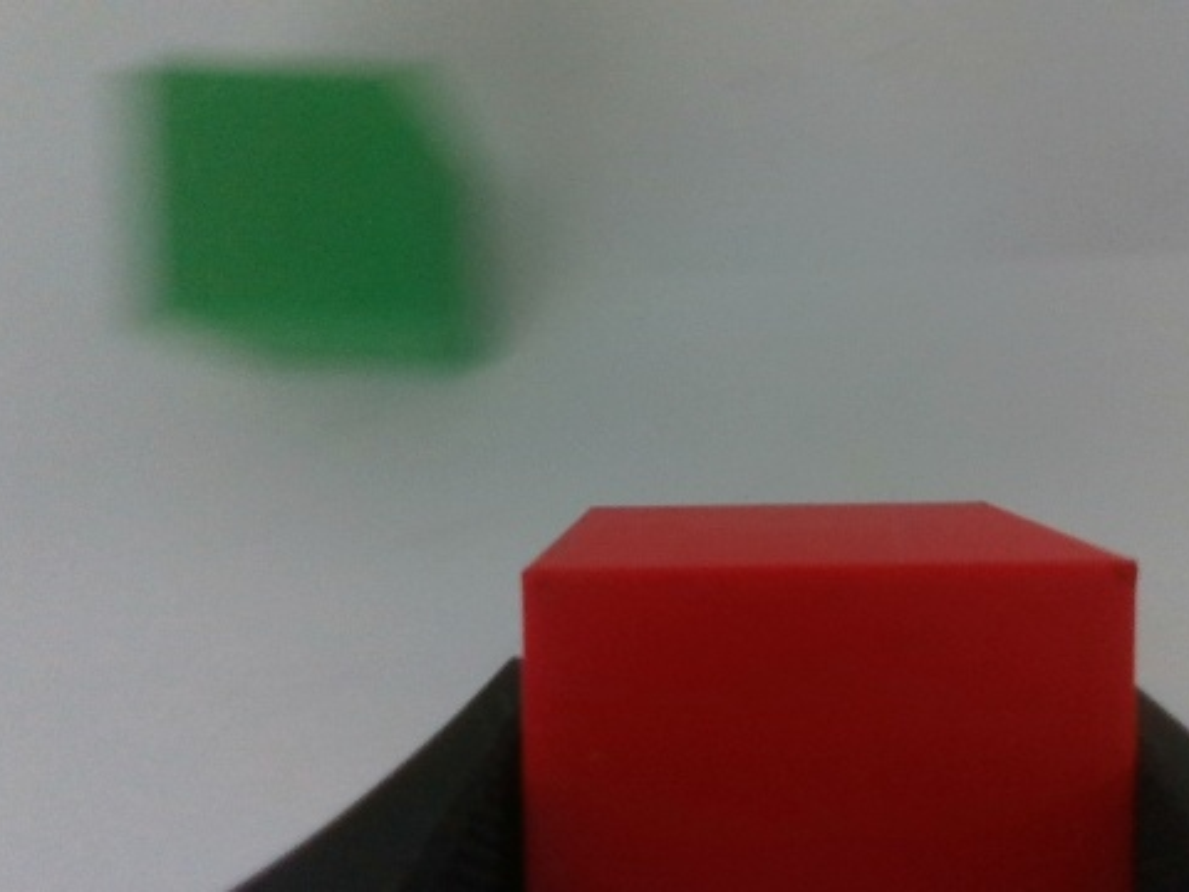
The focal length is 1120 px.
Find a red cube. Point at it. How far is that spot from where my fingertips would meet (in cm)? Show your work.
Where the fingertips would meet: at (800, 753), depth ~ 11.9 cm
Red cube: at (828, 677), depth ~ 9.0 cm
Ahead = object depth - fingertip depth = 9.0 - 11.9 = -2.9 cm
Right of the fingertips ~ 0.0 cm
Down from the fingertips ~ -1.4 cm
Straight-line distance = sqrt(ahead**2 + right**2 + down**2) = sqrt((-2.9)**2 + 0.0**2 + (-1.4)**2) = 3.2 cm
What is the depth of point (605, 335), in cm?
25.4
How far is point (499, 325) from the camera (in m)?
0.253
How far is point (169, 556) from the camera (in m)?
0.242
